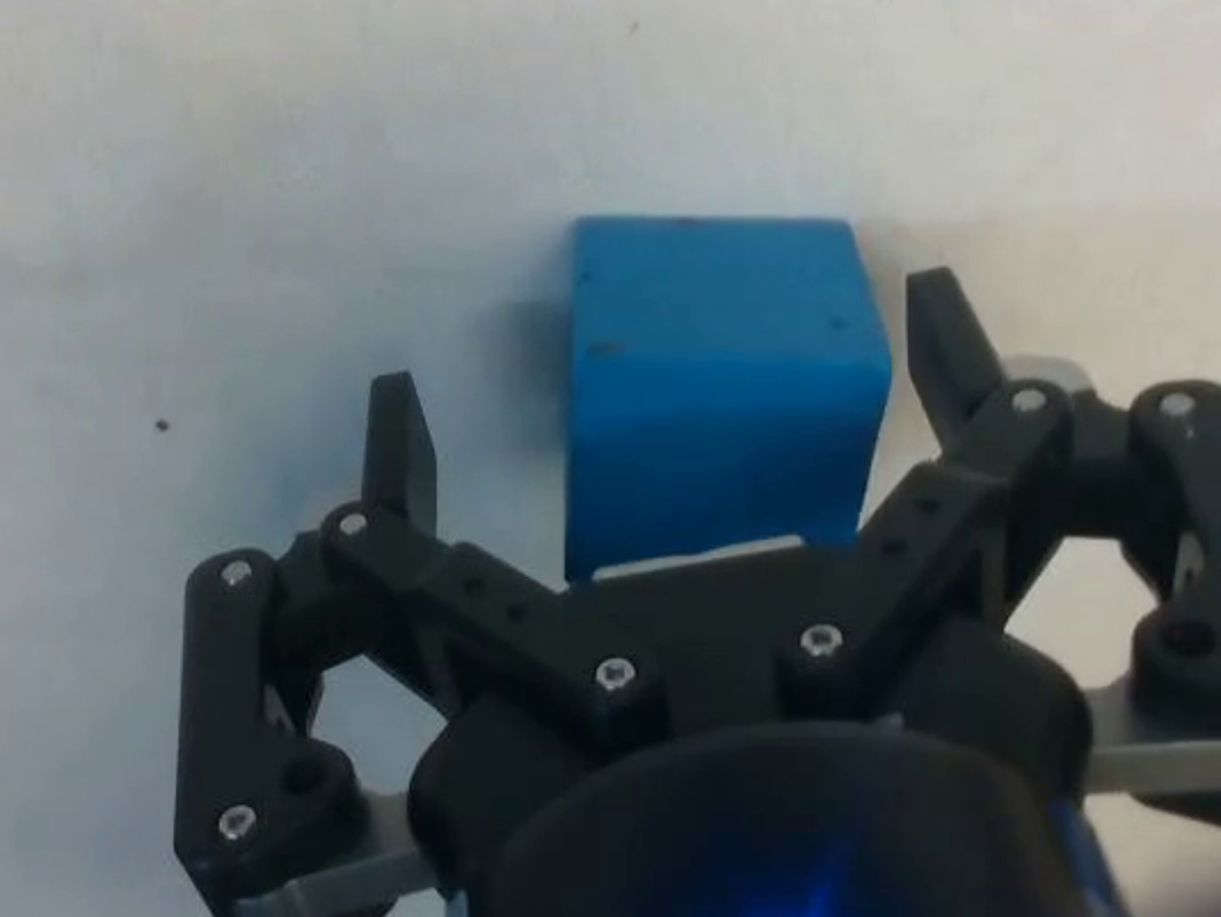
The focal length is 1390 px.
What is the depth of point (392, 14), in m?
0.234
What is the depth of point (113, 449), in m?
0.292
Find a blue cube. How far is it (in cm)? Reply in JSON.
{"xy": [723, 378], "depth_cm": 21.3}
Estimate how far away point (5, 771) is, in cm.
35.7
